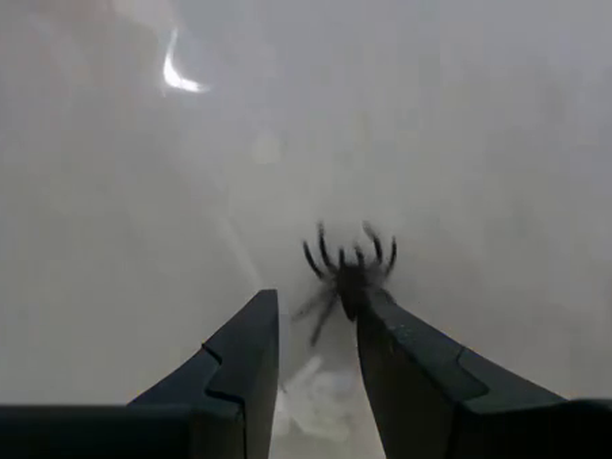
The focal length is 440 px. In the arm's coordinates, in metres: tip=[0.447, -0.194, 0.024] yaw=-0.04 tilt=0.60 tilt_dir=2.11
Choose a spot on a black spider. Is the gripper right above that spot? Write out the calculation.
Black spider: at (345, 276)
Going straight down, the gripper lands at: (339, 316)
Error right in the image ≈ 0.003 m
Error up in the image ≈ 0.011 m
Image right, in the arm's axes = (cos(yaw), sin(yaw)) = (cos(-0.04), sin(-0.04)) = (0.999, -0.040)
Image up, in the arm's axes = (-sin(yaw), cos(yaw)) = (0.040, 0.999)
Move = error right × image right + error up × image up = 0.003 × (0.999, -0.040) + 0.011 × (0.040, 0.999) = (0.003, 0.011) m
New position = tip + move = (0.447, -0.194) + (0.003, 0.011) = (0.450, -0.183) m
Distance to move = √(0.003² + 0.011²) = 0.011 m
Lined up (within 0.02 m)? 0.011 < 0.02, so yes
